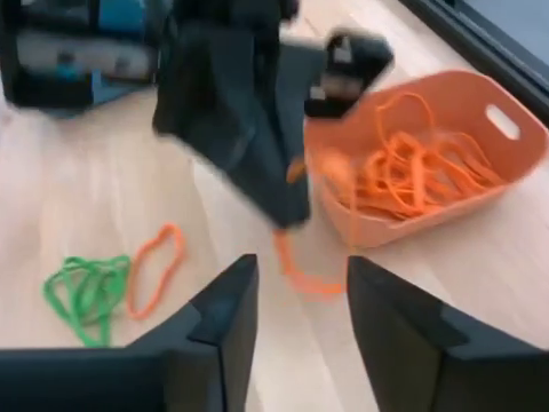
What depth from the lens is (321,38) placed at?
1.408 feet

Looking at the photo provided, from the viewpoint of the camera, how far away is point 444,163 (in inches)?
11.57

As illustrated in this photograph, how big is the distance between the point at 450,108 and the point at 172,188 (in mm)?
245

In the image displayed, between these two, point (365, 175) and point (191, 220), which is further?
point (191, 220)

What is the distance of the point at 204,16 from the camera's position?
0.502ft

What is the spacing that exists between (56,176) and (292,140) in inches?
11.47

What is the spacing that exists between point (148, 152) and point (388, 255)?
0.24 metres

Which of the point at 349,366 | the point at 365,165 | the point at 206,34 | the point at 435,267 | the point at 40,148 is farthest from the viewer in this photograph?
the point at 40,148

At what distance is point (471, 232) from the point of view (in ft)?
0.90

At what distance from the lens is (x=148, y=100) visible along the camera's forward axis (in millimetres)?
399

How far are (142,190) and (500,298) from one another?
0.951 feet

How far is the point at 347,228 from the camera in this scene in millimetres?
253

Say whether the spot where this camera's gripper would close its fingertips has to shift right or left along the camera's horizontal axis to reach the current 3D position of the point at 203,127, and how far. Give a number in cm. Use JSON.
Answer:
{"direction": "left", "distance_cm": 4.1}

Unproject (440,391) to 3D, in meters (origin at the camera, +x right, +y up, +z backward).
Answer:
(0.027, -0.030, -0.060)

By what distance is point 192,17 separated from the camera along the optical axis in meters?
0.15

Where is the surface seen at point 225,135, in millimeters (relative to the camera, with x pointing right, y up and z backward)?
(-20, 29, -155)

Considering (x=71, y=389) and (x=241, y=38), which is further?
(x=241, y=38)

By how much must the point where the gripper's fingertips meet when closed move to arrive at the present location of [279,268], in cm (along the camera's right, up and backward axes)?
(-0.5, -2.7, -16.5)

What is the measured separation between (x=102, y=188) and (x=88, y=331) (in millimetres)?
131

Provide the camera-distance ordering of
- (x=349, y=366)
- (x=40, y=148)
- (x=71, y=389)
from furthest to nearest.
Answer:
(x=40, y=148), (x=349, y=366), (x=71, y=389)

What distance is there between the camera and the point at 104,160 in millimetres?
354

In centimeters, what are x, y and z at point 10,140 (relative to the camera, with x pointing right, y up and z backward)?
(-27.9, 7.0, -38.5)

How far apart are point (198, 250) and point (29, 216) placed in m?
0.16

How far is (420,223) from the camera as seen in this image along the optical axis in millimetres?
253

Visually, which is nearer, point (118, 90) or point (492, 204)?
point (492, 204)

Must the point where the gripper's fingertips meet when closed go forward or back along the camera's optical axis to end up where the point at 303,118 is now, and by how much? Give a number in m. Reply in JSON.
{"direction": "forward", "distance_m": 0.051}

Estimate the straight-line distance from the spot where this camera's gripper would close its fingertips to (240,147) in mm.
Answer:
62
